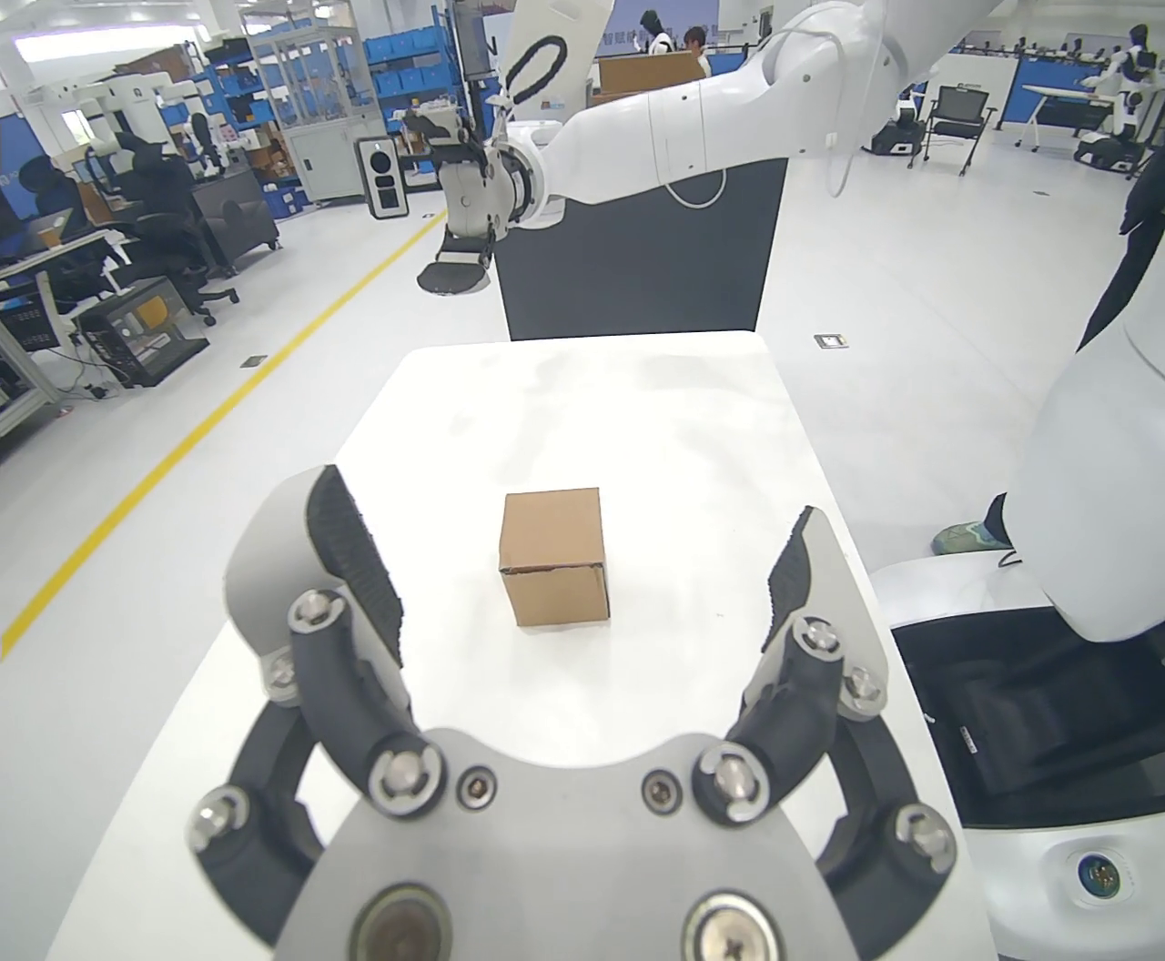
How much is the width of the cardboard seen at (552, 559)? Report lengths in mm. Maybe 78 mm.
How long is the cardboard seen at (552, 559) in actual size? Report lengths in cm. Approximately 11.1 cm.
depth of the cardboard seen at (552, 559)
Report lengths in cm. It's roughly 32.4 cm from the lens.
